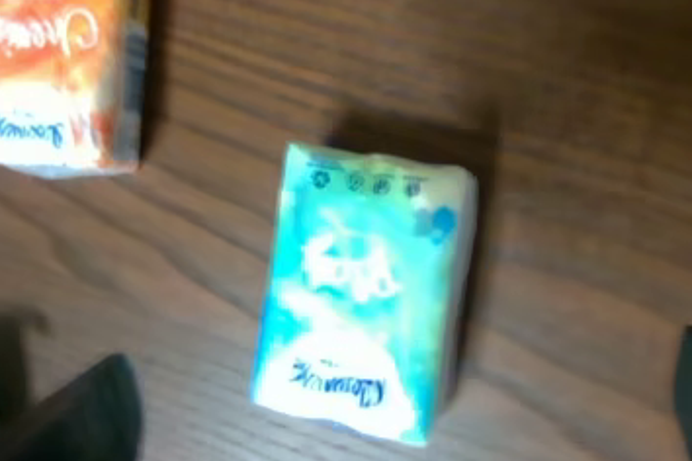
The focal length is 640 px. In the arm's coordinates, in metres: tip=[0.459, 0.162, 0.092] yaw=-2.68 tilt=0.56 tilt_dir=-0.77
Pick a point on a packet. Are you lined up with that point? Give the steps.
Packet: pixel (376, 209)
Where the gripper would land: (445, 325)
Gap right in the picture: about -0.017 m
Gap up in the picture: about 0.029 m
Picture right, in the arm's axes = (cos(yaw), sin(yaw)) = (cos(-2.68), sin(-2.68)) = (-0.895, -0.445)
Picture up, in the arm's axes = (-sin(yaw), cos(yaw)) = (0.445, -0.895)
Move = gap right * picture right + gap up * picture up = -0.017 * (-0.895, -0.445) + 0.029 * (0.445, -0.895) = (0.028, -0.018) m
Goal = tip + move = (0.459, 0.162) + (0.028, -0.018) = (0.487, 0.144) m
Length of the move = sqrt(0.028^2 + (-0.018)^2) = 0.033 m
Lined up (within 0.02 m)? 0.033 >= 0.02, so no
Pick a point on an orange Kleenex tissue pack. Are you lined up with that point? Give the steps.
Orange Kleenex tissue pack: pixel (53, 51)
Where the gripper would land: (445, 325)
Gap right in the picture: about -0.118 m
Gap up in the picture: about 0.078 m
Picture right, in the arm's axes = (cos(yaw), sin(yaw)) = (cos(-2.68), sin(-2.68)) = (-0.895, -0.445)
Picture up, in the arm's axes = (-sin(yaw), cos(yaw)) = (0.445, -0.895)
Move = gap right * picture right + gap up * picture up = -0.118 * (-0.895, -0.445) + 0.078 * (0.445, -0.895) = (0.140, -0.017) m
Goal = tip + move = (0.459, 0.162) + (0.140, -0.017) = (0.599, 0.145) m
Length of the move = sqrt(0.140^2 + (-0.017)^2) = 0.141 m
Lined up (within 0.02 m)? 0.141 >= 0.02, so no
